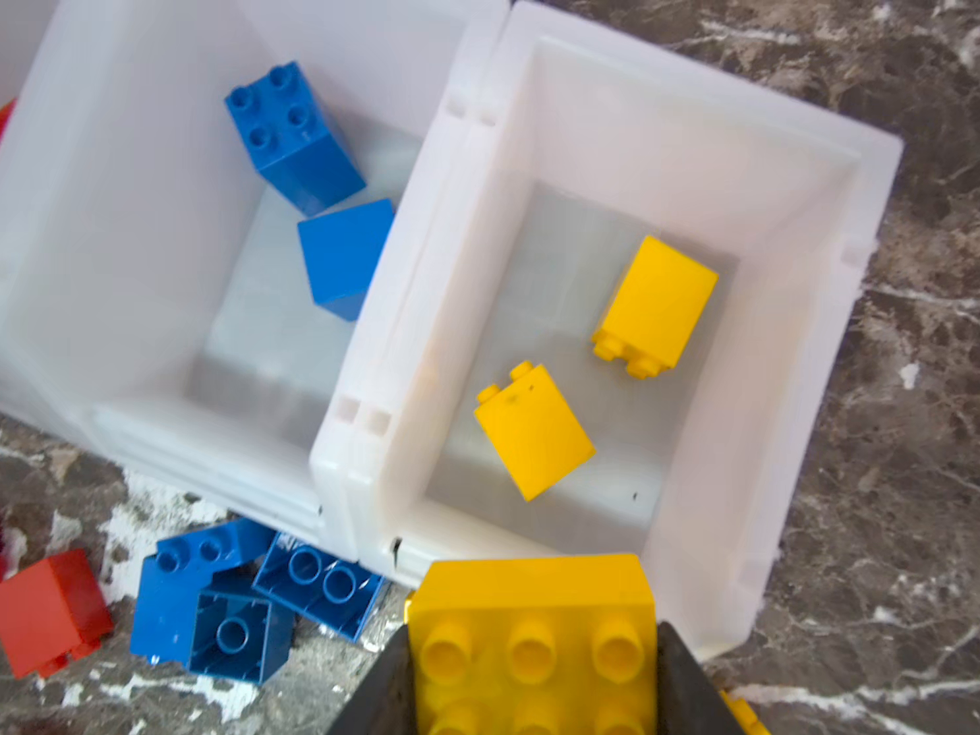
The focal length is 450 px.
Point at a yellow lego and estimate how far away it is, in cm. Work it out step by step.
Pixel: (642, 333)
Edge pixels: (616, 292), (691, 332)
Size in pixels = √((691 − 616)² + (332 − 292)²) = 85 px
Actual size ≈ 3.2 cm
Distance from the camera = focal length × actual size / size in pixels = 450 × 3.2 / 85 = 16.9 cm
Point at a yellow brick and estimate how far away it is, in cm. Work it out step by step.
Pixel: (528, 421)
Edge pixels: (507, 388), (562, 477)
Size in pixels = √((562 − 507)² + (477 − 388)²) = 105 px
Actual size ≈ 3.8 cm
Distance from the camera = focal length × actual size / size in pixels = 450 × 3.8 / 105 = 16.3 cm
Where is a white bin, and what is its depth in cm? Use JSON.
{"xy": [620, 144], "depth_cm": 15.8}
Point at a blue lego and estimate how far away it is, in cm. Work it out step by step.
Pixel: (290, 136)
Edge pixels: (253, 163), (330, 121)
Size in pixels = √((330 − 253)² + (163 − 121)²) = 88 px
Actual size ≈ 3.3 cm
Distance from the camera = focal length × actual size / size in pixels = 450 × 3.3 / 88 = 16.9 cm
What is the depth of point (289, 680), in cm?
20.1
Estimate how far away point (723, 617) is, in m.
0.122
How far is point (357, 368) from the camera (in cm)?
12.7
